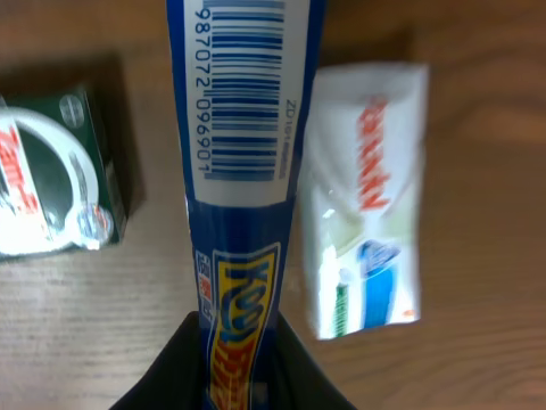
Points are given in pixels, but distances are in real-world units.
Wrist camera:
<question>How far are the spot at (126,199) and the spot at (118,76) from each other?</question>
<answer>My estimate is 5.4 cm.</answer>
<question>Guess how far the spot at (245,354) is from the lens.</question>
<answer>It's roughly 7.1 cm from the lens.</answer>
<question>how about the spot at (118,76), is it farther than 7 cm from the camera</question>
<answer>Yep.</answer>
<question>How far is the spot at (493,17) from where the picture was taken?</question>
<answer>I'd say 17.8 cm.</answer>
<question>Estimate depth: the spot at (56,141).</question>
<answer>It's roughly 12.7 cm from the lens.</answer>
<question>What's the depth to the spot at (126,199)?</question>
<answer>Estimated at 16.5 cm.</answer>
